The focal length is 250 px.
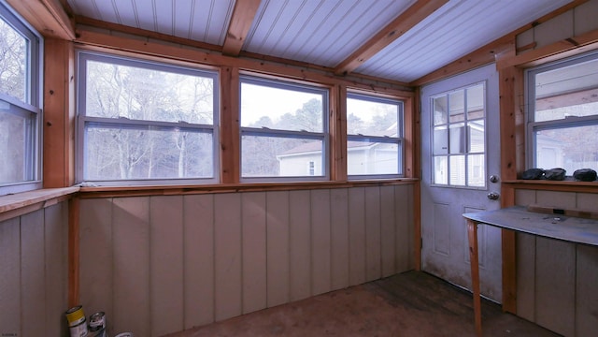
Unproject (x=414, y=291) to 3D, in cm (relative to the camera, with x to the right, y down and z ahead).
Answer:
(115, 122, 246)

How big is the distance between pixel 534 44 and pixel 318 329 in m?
2.82

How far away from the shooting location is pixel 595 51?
5.77ft

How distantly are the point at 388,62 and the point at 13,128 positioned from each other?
9.20ft

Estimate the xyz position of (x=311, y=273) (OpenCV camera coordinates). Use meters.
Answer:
(0.12, 1.01, 2.39)

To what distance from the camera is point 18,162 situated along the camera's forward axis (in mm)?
1359

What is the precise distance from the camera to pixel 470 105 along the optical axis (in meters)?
2.49

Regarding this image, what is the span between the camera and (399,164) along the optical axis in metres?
3.07

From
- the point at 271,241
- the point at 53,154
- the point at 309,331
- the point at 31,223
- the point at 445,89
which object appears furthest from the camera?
the point at 445,89

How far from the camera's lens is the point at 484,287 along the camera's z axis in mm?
2322

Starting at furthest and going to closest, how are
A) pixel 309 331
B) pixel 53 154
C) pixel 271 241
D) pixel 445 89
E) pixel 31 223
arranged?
1. pixel 445 89
2. pixel 271 241
3. pixel 309 331
4. pixel 53 154
5. pixel 31 223

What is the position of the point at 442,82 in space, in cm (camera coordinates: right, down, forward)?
(157, -94, 272)

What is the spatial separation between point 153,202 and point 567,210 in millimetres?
2955

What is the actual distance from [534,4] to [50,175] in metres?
3.45

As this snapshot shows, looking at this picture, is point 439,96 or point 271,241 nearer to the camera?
point 271,241

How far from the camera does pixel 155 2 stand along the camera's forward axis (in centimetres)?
157

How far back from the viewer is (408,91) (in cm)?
300

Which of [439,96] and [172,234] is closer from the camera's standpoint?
[172,234]

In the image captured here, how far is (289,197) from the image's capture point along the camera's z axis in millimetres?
2299

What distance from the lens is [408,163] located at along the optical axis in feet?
9.87

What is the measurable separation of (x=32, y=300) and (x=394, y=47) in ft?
9.65

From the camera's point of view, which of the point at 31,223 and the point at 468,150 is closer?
the point at 31,223

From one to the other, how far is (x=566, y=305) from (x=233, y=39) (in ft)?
10.3
